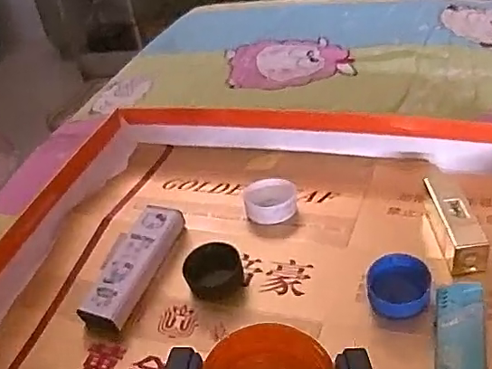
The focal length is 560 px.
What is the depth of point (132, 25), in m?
1.929
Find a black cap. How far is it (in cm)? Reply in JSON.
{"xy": [215, 268], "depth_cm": 28.7}
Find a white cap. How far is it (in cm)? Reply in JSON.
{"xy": [270, 202], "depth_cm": 31.5}
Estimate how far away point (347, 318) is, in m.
0.255
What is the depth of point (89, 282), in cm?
30.1
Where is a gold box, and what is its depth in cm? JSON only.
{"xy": [461, 239], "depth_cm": 25.5}
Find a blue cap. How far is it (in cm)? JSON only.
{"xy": [396, 279], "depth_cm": 25.8}
